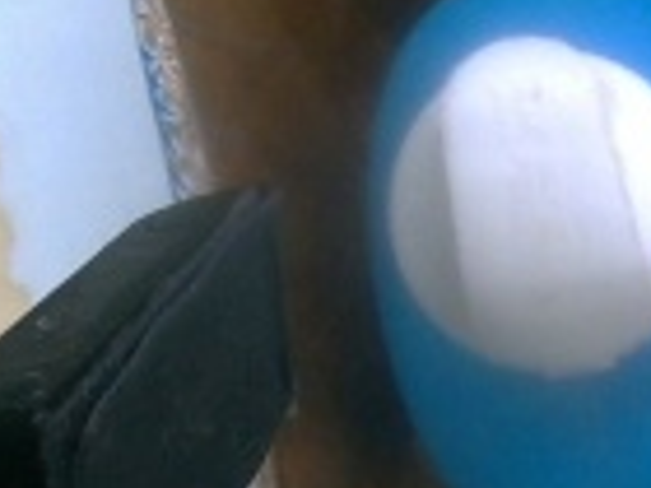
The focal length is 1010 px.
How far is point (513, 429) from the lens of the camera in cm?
11.6

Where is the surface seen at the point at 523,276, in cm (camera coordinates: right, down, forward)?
(1.9, 0.3, 9.7)

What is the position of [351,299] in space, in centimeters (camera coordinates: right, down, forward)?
(0.5, 1.0, 18.0)

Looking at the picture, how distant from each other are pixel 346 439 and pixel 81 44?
21.1cm

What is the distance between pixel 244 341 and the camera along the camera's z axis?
94mm

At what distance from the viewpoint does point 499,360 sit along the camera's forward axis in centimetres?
10.3

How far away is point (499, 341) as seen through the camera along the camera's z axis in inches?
3.97

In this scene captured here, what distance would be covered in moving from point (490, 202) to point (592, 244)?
11 mm

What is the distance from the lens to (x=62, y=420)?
0.070 m

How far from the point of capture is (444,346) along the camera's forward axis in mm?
108

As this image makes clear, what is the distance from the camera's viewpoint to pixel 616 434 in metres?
0.115

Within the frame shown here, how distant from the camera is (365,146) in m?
0.205

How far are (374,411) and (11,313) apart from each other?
0.208 m

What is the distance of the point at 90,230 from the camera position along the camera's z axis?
339 mm

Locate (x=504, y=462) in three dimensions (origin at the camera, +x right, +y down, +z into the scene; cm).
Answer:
(2.2, 2.6, 12.3)
